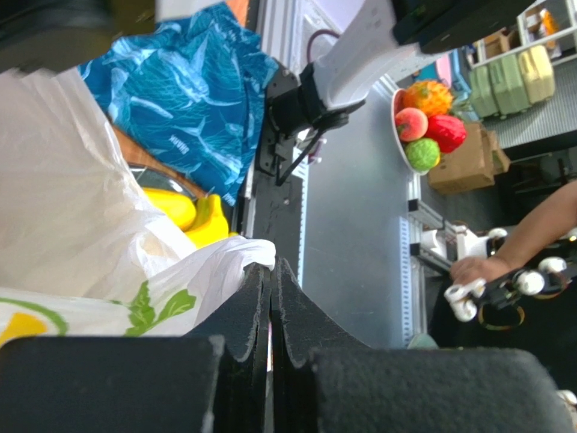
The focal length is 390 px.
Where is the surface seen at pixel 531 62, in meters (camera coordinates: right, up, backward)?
(2.170, 1.377, -3.552)

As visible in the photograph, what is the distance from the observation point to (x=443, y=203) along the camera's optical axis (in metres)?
3.383

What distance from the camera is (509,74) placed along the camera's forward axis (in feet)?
12.030

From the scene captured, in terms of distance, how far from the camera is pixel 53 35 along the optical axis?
0.122 metres

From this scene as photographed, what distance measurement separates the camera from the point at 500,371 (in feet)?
0.110

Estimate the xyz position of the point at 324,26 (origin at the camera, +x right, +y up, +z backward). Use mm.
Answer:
(72, 378, -782)

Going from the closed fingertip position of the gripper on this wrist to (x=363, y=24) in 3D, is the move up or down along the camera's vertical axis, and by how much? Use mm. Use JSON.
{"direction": "up", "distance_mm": 193}

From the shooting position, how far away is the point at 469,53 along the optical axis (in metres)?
3.807

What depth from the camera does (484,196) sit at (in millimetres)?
4330

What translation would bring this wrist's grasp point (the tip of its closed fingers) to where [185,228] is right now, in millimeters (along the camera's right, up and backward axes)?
(-96, 9, -234)

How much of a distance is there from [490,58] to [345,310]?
4.030 meters

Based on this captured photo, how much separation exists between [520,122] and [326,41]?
12.620 ft

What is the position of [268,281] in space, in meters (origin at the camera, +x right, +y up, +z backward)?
(-0.006, -0.020, -0.122)

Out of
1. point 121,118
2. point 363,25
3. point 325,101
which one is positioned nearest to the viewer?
point 363,25

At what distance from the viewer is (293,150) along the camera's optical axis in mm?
610

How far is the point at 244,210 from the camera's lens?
52.4 cm

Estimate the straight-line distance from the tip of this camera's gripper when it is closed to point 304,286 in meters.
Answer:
0.450

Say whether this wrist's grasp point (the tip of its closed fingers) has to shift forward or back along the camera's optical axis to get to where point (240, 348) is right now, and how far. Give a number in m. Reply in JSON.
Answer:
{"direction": "back", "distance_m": 0.077}

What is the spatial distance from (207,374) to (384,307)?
0.777 metres

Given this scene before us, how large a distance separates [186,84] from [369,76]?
0.208 m

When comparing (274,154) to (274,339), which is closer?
(274,339)

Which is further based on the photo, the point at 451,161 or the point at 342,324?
the point at 451,161

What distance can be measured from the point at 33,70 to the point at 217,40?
385 millimetres

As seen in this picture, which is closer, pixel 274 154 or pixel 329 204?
pixel 274 154

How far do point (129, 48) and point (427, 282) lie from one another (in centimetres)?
81.3

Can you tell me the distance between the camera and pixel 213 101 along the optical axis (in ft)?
1.599

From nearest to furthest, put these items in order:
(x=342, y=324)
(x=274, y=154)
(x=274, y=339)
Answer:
(x=274, y=339)
(x=274, y=154)
(x=342, y=324)
